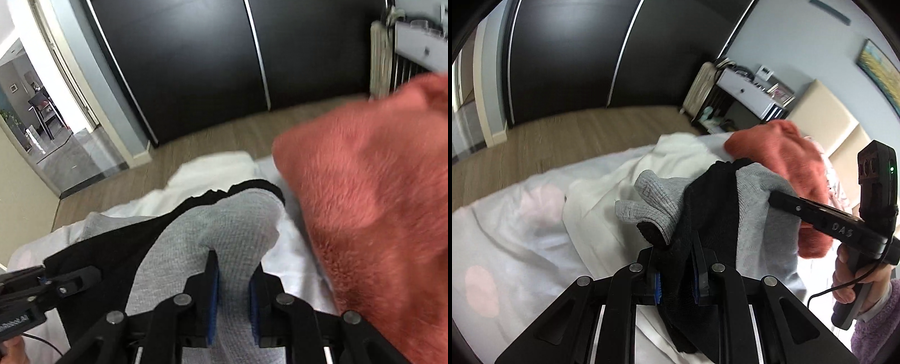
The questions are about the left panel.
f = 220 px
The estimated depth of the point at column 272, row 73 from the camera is 104.8 cm.
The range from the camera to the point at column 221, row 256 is 10.9 cm.
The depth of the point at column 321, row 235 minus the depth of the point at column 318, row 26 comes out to -73.0 cm.
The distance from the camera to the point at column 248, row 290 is 9.5 cm.
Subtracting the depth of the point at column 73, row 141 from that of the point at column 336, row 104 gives -103.3 cm.
